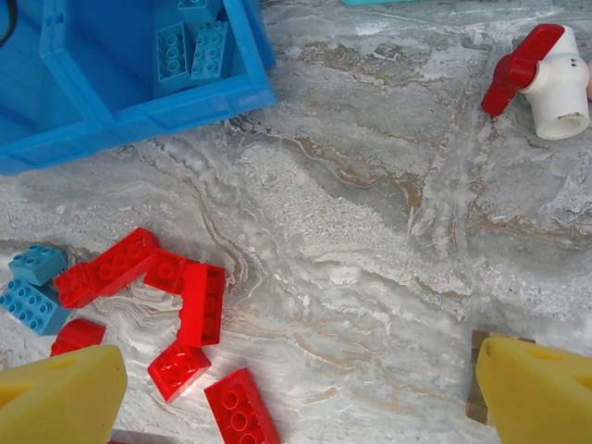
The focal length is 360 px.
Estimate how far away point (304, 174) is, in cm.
32.0
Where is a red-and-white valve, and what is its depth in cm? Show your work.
Pixel: (541, 79)
Edge pixels: (533, 116), (572, 30)
Span in pixels = sqrt((572 - 533)**2 + (116 - 30)**2) = 94 px
True span ~ 6.7 cm
Depth = focal length * true span / span in pixels = 360 * 6.7 / 94 = 25.7 cm
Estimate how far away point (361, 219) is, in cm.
29.8
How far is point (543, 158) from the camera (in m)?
0.275
